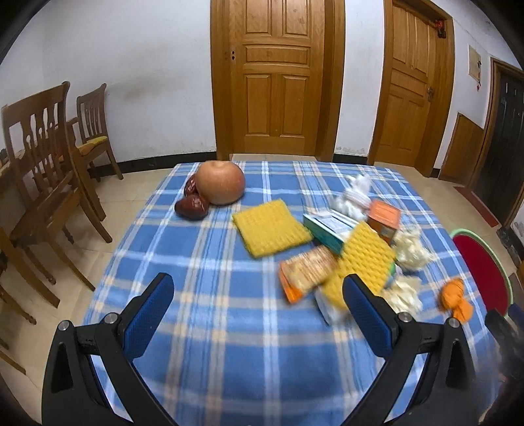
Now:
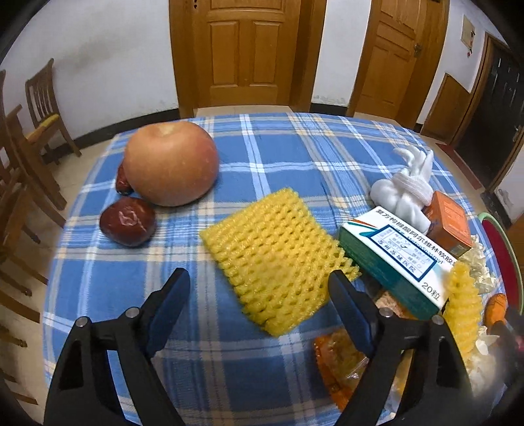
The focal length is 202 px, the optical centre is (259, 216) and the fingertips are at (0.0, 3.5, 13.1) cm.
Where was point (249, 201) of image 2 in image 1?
[259, 205]
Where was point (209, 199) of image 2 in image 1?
[238, 203]
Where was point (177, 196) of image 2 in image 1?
[222, 198]
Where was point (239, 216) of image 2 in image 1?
[252, 210]
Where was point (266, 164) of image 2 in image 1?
[272, 190]
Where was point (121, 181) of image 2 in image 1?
[188, 188]
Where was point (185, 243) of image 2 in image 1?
[223, 220]
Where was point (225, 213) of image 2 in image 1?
[246, 209]
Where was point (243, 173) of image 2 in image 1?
[258, 193]
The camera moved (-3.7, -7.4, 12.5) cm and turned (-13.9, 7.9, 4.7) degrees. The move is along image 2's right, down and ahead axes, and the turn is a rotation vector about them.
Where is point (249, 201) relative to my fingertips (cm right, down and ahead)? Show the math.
Match in image 1: (259, 205)
Lens distortion: small
Without the rotation = (259, 205) rotated by (13.9, -7.9, -4.7) degrees = (227, 155)
Disparity in y = 155 - 201 = -46 px
Pixels from centre = 155 - 216 = -61 px
Depth = (focal length · move down - pixels from centre · move ahead) / disparity = (202 · (-7.4) - (-61) · 12.5) / (-46) = (-1494.8 - (-762.5)) / (-46) = -732.3 / (-46) = 15.9 cm
Right of the camera = (x - centre x) · depth / focal length = (249 - 259) · 15.9 / 202 = -0.8 cm
Down from the camera = (y - centre y) · depth / focal length = (201 - 216) · 15.9 / 202 = -1.2 cm
From the fingertips = (right, down, depth) - fingertips = (-0.8, -1.2, 15.9) - (0.0, 3.5, 13.1) = (-0.8, -4.7, 2.8) cm
Between the fingers? no
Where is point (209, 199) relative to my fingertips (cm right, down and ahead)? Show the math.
Match in image 1: (238, 203)
Lens distortion: small
Without the rotation = (238, 203) rotated by (13.9, -7.9, -4.7) degrees = (204, 154)
Disparity in y = 154 - 199 = -45 px
Pixels from centre = 154 - 216 = -62 px
Depth = (focal length · move down - pixels from centre · move ahead) / disparity = (202 · (-7.4) - (-62) · 12.5) / (-45) = (-1494.8 - (-775)) / (-45) = -719.8 / (-45) = 16.0 cm
Right of the camera = (x - centre x) · depth / focal length = (209 - 259) · 16.0 / 202 = -4.0 cm
Down from the camera = (y - centre y) · depth / focal length = (199 - 216) · 16.0 / 202 = -1.3 cm
From the fingertips = (right, down, depth) - fingertips = (-4.0, -1.3, 16.0) - (0.0, 3.5, 13.1) = (-4.0, -4.8, 2.9) cm
Between the fingers? no
